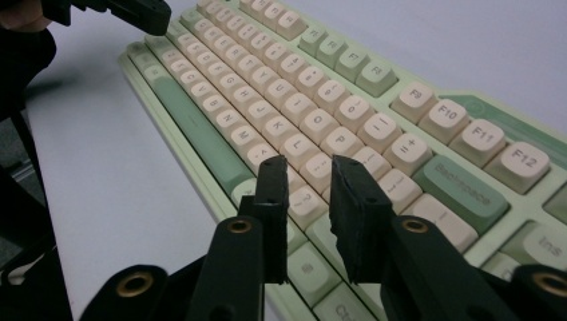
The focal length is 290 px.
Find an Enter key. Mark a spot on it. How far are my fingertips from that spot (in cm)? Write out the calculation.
Where the fingertips would meet: pixel (305, 182), depth: about 11.2 cm
Enter key: pixel (474, 199), depth: about 12.3 cm
Ahead = object depth - fingertip depth = 12.3 - 11.2 = 1.1 cm
Right of the fingertips: about 7.3 cm
Down from the fingertips: about 0.8 cm
Total distance = sqrt(ahead^2 + right^2 + down^2) = sqrt(1.1^2 + 7.3^2 + 0.8^2) = 7.4 cm
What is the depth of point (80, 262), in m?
0.18
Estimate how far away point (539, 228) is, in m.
0.11
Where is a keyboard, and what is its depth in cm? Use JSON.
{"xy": [258, 86], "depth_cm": 19.7}
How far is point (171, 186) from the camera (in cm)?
19.7
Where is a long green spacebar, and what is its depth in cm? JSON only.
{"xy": [229, 170], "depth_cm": 16.4}
